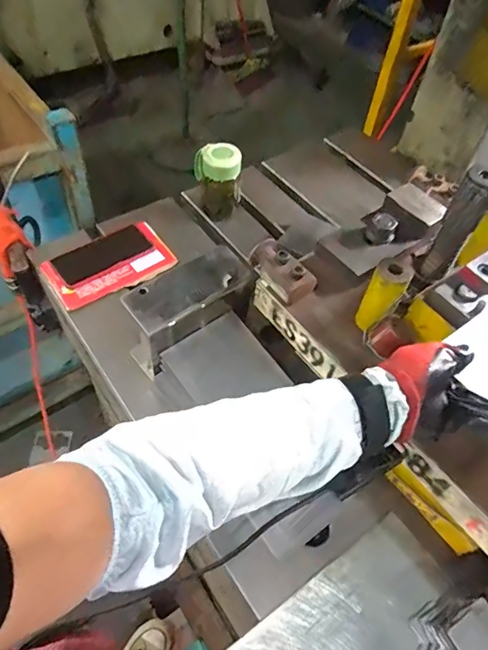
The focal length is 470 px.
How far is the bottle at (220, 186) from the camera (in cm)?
84.4
